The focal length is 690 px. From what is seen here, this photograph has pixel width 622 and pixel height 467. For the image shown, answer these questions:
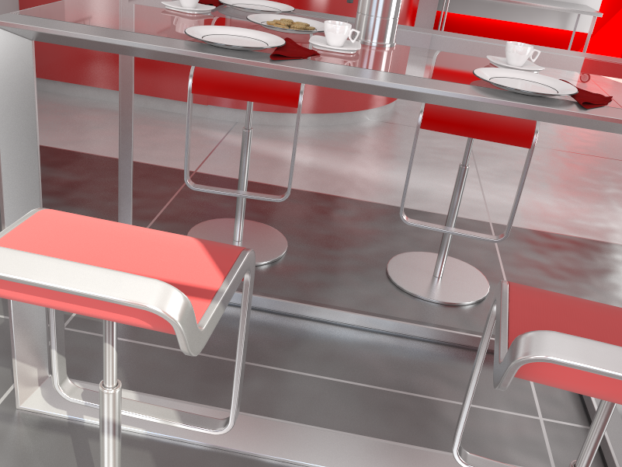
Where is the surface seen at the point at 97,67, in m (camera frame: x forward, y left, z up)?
(4.28, 1.32, 1.03)

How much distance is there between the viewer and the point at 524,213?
11.7ft

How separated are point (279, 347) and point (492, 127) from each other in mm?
1025

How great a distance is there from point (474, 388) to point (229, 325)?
1.12 meters

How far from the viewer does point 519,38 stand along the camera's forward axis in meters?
7.97

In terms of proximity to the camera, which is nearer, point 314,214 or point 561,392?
point 561,392

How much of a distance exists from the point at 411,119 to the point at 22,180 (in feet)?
12.2

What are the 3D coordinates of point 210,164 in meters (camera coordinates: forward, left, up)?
(3.63, 0.53, 0.36)

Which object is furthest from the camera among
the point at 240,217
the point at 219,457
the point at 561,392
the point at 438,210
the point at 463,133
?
the point at 438,210

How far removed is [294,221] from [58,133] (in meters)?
1.53

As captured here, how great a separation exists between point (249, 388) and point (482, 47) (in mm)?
1160

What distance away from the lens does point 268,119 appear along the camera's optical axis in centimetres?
437

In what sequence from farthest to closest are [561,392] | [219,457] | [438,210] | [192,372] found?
[438,210] > [561,392] > [192,372] > [219,457]

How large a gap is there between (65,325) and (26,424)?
1.50ft

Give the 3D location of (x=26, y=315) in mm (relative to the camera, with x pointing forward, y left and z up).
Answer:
(1722, 717, -205)

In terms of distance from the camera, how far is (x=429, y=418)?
200 centimetres

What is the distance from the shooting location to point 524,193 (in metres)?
3.84

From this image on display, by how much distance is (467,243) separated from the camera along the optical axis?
3141 millimetres

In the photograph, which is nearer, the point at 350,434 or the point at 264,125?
the point at 350,434

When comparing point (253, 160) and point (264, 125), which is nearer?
point (253, 160)

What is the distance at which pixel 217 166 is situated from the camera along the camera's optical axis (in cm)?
361

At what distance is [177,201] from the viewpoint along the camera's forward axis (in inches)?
124

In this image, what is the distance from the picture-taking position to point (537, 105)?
132cm
